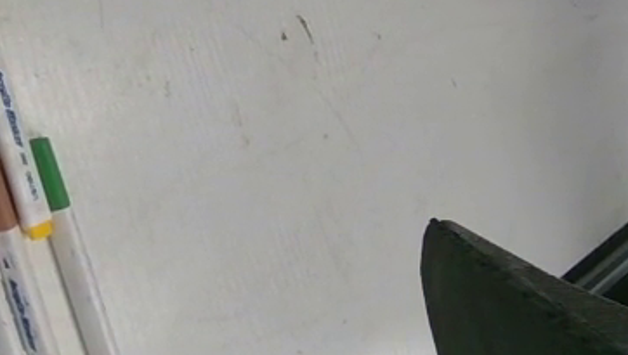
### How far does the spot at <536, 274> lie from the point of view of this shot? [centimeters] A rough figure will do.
12 cm

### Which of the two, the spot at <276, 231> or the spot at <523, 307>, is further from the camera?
The spot at <276, 231>

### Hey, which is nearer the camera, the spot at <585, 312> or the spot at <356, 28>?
The spot at <585, 312>

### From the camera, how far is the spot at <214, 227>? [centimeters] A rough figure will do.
37 cm

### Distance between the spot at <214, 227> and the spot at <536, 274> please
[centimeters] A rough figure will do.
27 cm

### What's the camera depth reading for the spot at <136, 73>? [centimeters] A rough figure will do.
34 cm

